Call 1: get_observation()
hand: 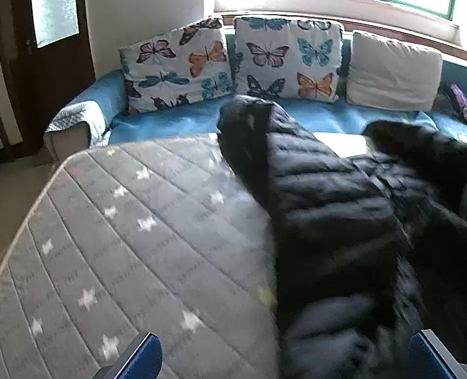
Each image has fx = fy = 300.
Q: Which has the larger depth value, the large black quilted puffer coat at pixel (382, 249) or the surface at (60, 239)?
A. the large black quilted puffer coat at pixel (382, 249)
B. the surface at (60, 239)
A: B
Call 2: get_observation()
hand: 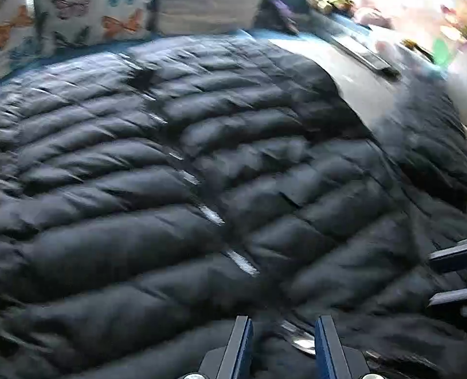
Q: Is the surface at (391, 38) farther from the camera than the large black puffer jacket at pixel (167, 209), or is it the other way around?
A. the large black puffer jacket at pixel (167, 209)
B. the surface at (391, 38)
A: B
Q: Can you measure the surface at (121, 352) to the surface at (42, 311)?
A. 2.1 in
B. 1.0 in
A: A
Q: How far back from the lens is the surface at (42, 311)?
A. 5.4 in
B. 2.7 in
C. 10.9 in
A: A
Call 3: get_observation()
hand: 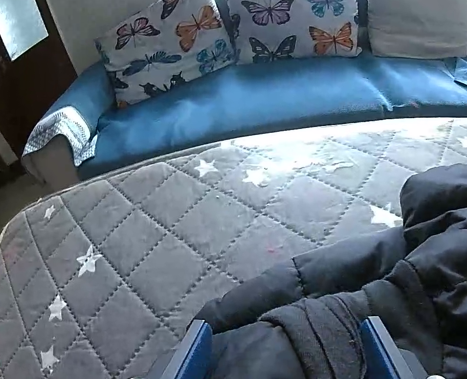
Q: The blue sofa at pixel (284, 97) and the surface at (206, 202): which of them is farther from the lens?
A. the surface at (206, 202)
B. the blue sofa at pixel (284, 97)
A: B
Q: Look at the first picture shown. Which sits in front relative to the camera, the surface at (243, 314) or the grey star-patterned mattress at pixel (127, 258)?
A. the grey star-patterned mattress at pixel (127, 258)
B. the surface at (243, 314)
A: B
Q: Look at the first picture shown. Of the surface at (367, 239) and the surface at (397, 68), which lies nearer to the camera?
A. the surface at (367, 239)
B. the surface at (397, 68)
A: A
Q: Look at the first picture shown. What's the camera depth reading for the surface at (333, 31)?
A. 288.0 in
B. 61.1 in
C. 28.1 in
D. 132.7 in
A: B
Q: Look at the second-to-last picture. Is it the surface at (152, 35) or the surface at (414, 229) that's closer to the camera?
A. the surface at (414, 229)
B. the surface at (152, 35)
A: A
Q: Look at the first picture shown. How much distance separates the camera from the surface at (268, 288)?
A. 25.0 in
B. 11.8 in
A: B
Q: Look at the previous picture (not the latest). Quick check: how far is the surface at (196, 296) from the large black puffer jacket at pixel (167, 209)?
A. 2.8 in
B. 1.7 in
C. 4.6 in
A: A
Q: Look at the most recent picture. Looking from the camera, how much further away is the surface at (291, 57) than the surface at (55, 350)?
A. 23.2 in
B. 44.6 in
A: B
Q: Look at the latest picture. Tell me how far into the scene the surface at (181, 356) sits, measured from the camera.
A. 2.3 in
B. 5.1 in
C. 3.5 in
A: C
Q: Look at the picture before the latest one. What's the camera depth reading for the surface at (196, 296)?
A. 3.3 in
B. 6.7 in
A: B
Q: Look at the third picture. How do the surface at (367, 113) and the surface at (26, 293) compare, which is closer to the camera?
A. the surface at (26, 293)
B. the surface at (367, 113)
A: A
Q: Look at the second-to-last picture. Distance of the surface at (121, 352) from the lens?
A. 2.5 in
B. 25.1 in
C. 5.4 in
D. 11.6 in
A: C
